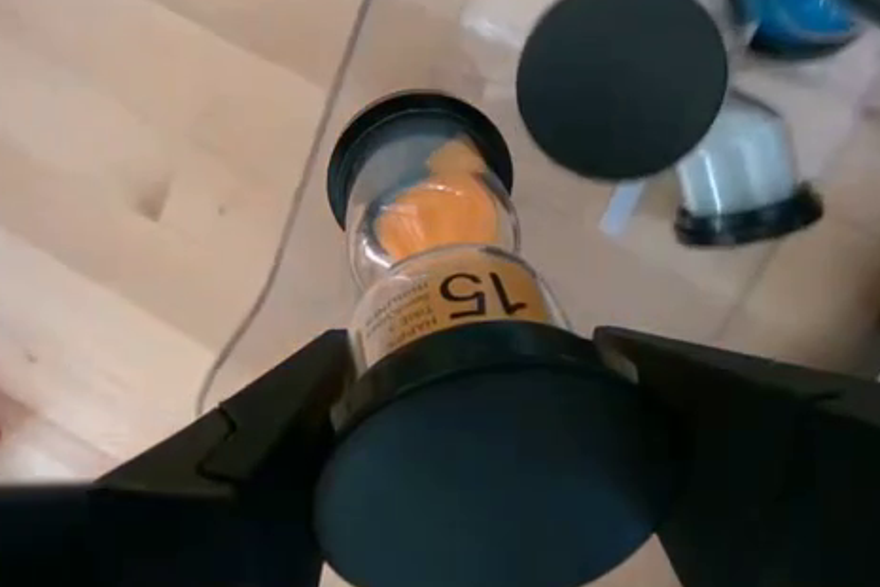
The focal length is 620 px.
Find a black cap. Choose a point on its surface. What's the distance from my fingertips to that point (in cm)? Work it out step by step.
Where the fingertips would meet: at (483, 356), depth ≈ 10.9 cm
Black cap: at (625, 59), depth ≈ 13.8 cm
Ahead = object depth - fingertip depth = 13.8 - 10.9 = 2.9 cm
Right of the fingertips ≈ 3.5 cm
Down from the fingertips ≈ -6.2 cm
Distance = sqrt(ahead^2 + right^2 + down^2) = sqrt(2.9^2 + 3.5^2 + (-6.2)^2) = 7.7 cm
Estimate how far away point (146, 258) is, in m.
0.302
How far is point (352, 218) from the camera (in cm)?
12.8
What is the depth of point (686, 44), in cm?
13.4
